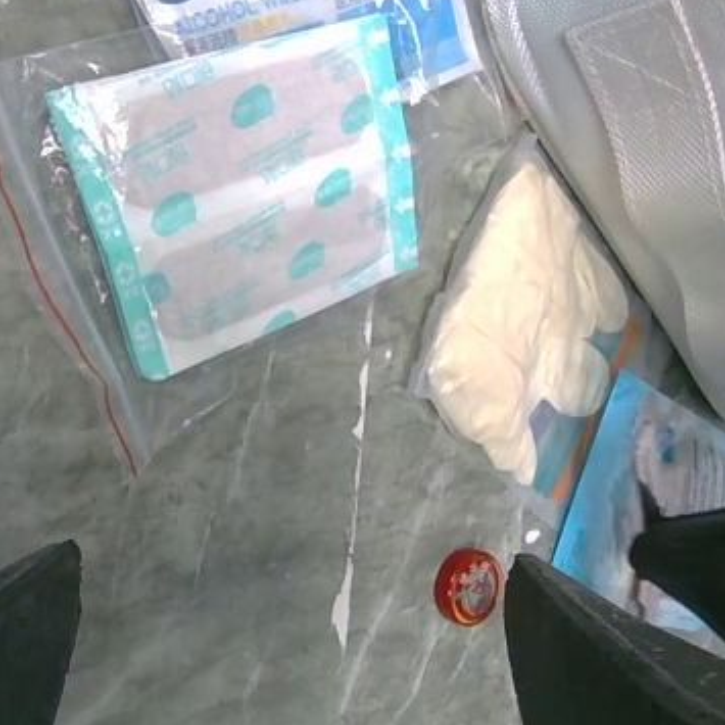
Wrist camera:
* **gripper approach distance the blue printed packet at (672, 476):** 5.0 inches
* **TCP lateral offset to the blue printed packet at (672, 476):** right by 5.8 inches
